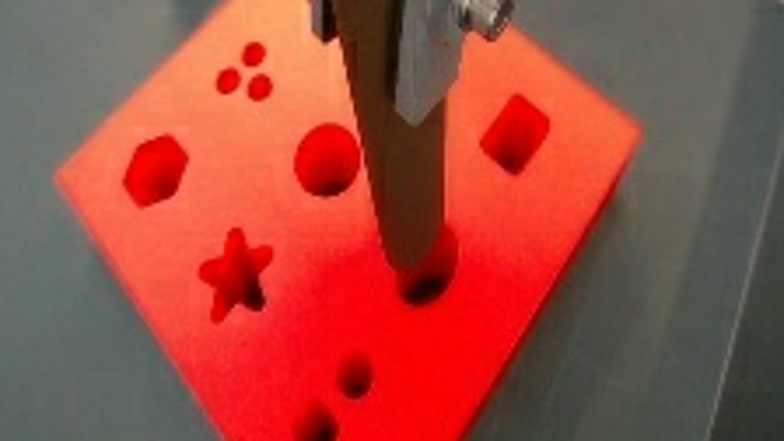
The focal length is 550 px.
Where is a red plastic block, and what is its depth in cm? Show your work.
Position in the image: (229, 197)
Endpoints: (109, 119), (505, 363)
Apparent span = √((505 − 109)² + (363 − 119)²) = 465 px
Real span ≈ 23.8 cm
Distance = focal length × real span / apparent span = 550 × 23.8 / 465 = 28.2 cm
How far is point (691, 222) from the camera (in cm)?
31.9
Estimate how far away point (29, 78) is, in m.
0.405
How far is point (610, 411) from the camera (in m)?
0.279
